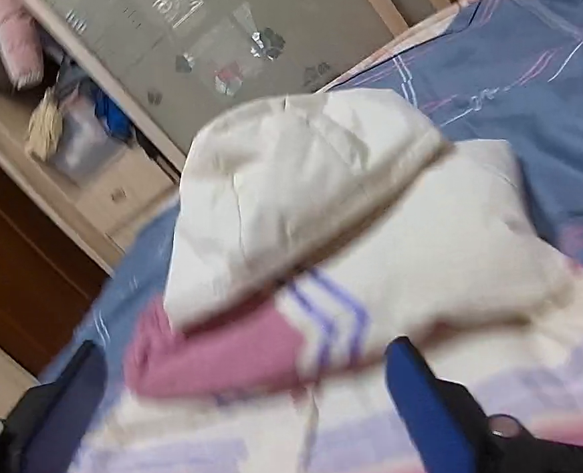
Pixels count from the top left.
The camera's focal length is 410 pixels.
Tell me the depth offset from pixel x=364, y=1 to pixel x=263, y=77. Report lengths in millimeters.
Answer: Pixel x=263, y=77 is farther from the camera than pixel x=364, y=1 by 153 mm.
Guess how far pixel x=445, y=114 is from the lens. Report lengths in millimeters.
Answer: The camera is separated from pixel x=445, y=114 by 524 mm.
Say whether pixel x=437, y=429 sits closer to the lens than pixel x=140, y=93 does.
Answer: yes
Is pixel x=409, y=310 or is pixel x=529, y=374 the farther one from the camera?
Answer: Of pixel x=409, y=310 and pixel x=529, y=374, the one sitting further away is pixel x=409, y=310.
